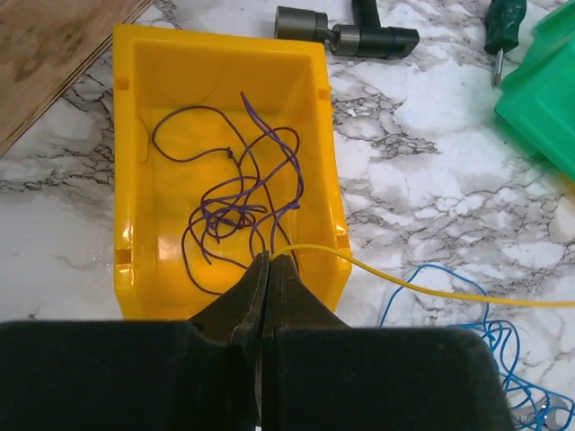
Along the viewing direction, how far away is pixel x=167, y=17? Report lengths in cm. A rough figure will do. Don't use digits.
Twenty-seven centimetres
How far away does pixel x=421, y=139 sit from the point where this was shot? Report lengths in cm. A rough figure will do. Don't use digits.
Thirty-two centimetres
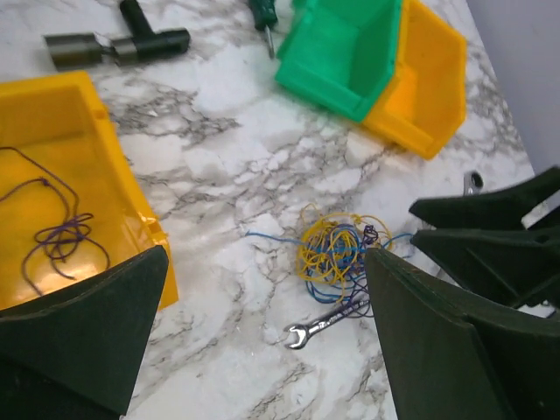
Along the viewing direction, how far away is pixel x=416, y=292? Report lengths in cm. A rough figure will do. Don't use digits.
Ten centimetres
How far away does pixel x=302, y=288 sit from the point where this was shot? Report lengths in cm. A rough figure will do. Don't use digits.
Thirty-six centimetres
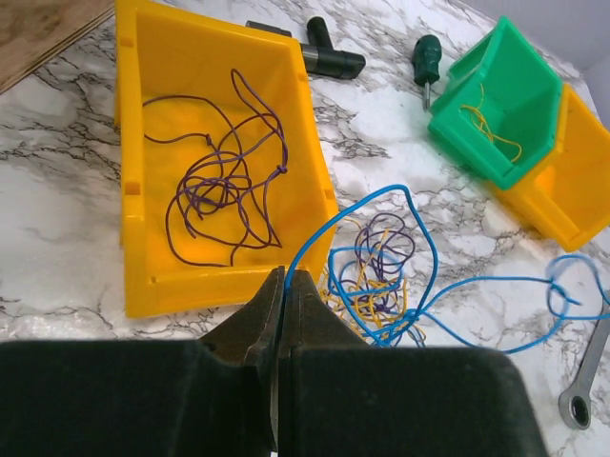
Along the viewing direction, how far away is pixel x=380, y=216? Report lengths in cm. A rough figure will do. Don't use digits.
Thirty-six centimetres
How far away does pixel x=302, y=151 sit from the point where this was shot? Report lengths in cm. A rough figure will do. Don't use digits.
Twenty-five centimetres
